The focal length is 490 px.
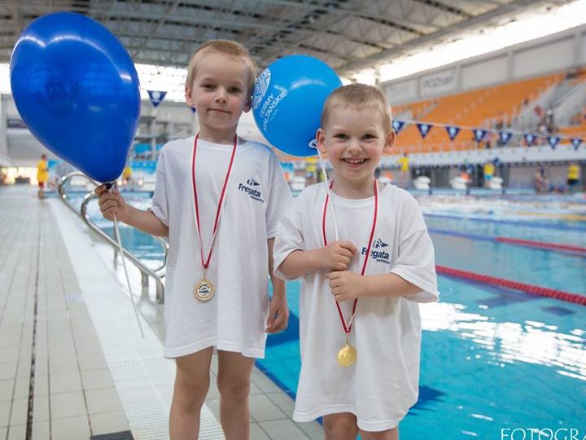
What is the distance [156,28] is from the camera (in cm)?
2010

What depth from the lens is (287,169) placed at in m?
23.2

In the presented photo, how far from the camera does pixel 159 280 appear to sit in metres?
3.03

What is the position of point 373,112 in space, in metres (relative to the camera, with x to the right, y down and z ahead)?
(0.21, -0.28, 1.29)

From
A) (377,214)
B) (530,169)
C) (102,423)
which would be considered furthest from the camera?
(530,169)

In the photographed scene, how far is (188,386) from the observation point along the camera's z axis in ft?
4.81

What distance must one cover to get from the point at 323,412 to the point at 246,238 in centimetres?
53

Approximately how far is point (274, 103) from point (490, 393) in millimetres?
1981

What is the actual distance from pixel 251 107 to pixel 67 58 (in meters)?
0.55

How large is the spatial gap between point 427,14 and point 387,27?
2265 mm

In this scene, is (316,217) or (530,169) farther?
(530,169)

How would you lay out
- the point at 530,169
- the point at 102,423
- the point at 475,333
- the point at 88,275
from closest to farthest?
the point at 102,423 < the point at 475,333 < the point at 88,275 < the point at 530,169

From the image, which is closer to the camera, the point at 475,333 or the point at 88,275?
the point at 475,333

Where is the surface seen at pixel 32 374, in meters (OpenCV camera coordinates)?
(-1.32, 0.78, 2.40)

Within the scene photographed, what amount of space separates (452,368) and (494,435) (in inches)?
30.6

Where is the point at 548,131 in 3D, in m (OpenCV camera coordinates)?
(10.75, -3.72, 21.49)

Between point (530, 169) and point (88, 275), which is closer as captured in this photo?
point (88, 275)

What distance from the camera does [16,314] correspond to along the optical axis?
3417mm

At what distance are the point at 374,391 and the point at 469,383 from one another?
1.67 metres

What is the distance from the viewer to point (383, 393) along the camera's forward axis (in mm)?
1303

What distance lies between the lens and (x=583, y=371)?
9.51 ft

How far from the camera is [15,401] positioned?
2.11m

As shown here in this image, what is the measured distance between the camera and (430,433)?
220 cm
